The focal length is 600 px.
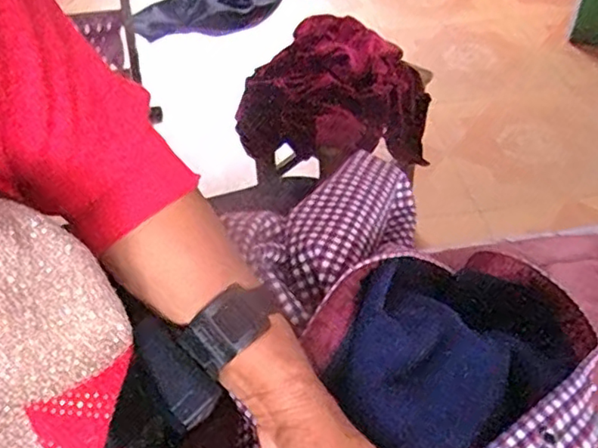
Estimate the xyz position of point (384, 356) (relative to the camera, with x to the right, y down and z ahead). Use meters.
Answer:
(0.058, 0.091, 0.412)

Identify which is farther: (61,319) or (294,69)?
(294,69)

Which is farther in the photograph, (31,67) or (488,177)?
(488,177)

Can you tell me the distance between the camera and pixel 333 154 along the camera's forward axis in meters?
1.149

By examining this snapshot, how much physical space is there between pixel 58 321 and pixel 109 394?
0.050 m

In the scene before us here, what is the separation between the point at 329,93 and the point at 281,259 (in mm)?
732

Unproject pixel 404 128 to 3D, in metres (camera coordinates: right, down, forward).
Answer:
(0.207, -0.189, 1.197)

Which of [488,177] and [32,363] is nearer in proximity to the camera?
[32,363]

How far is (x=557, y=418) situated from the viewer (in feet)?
1.274

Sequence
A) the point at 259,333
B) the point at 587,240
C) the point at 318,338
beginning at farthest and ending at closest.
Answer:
the point at 587,240, the point at 318,338, the point at 259,333

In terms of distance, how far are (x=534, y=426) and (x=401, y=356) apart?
9.2cm

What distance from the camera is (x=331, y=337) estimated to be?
42.2 centimetres

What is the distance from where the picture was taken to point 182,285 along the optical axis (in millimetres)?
373

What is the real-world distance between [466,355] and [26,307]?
0.289 m

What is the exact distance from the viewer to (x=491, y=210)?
1578 mm

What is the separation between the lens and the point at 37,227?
0.280 meters

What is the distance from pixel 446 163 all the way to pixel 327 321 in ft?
4.414

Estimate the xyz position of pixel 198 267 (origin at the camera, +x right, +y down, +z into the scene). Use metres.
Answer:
(-0.062, 0.027, 0.371)

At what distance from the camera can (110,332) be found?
330 mm

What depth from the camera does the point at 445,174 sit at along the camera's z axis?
169.8 cm

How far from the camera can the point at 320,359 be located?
0.415 m

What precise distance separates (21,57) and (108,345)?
0.155 meters

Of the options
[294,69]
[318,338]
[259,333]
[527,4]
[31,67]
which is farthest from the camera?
[527,4]
